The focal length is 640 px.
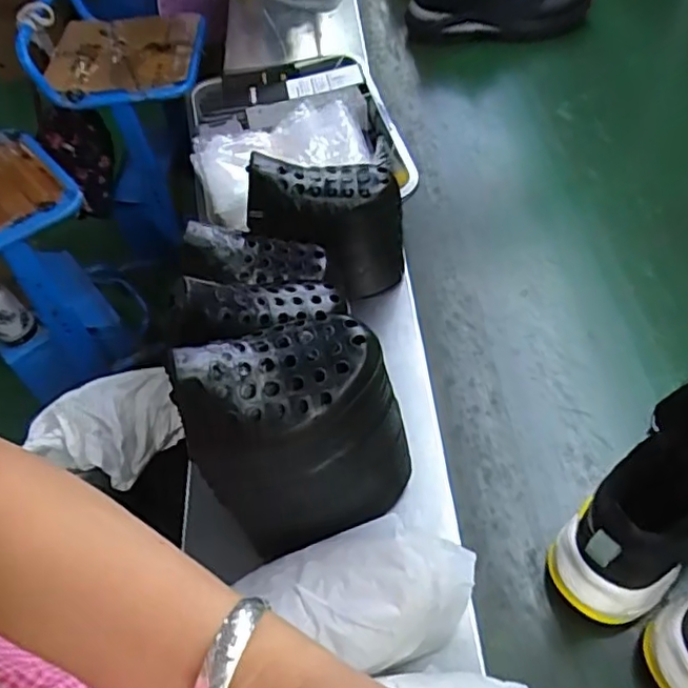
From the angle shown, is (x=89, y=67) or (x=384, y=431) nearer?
(x=384, y=431)

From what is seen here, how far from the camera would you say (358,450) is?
1.557ft

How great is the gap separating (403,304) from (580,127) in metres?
0.425

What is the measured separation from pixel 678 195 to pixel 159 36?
110.0 cm

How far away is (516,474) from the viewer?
58.4 centimetres

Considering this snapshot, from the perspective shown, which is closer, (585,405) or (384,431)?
(384,431)

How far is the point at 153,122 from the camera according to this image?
4.519 ft

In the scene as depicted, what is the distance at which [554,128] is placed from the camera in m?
0.918

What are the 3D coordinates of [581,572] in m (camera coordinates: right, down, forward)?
(0.178, 0.172, 0.479)

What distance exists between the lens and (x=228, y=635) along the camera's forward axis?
0.775 feet

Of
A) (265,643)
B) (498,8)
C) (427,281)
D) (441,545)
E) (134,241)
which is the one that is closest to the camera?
(265,643)

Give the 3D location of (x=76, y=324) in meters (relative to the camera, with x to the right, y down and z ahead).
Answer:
(-0.556, -0.040, 1.327)

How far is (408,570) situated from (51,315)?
101.5cm

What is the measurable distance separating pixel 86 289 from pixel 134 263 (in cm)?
17.4

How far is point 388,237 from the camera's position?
2.141 ft

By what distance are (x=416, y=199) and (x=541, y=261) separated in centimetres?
17.2

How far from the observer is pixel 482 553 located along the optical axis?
0.543m

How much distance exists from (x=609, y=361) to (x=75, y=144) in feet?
4.147

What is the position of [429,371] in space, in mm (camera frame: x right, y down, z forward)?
(88, 29, 655)

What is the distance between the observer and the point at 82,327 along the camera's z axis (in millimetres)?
1340

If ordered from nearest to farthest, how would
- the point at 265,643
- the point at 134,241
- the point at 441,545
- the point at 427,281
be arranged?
the point at 265,643 → the point at 441,545 → the point at 427,281 → the point at 134,241

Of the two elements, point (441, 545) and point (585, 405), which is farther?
point (585, 405)

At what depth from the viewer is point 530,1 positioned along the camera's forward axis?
0.996 metres
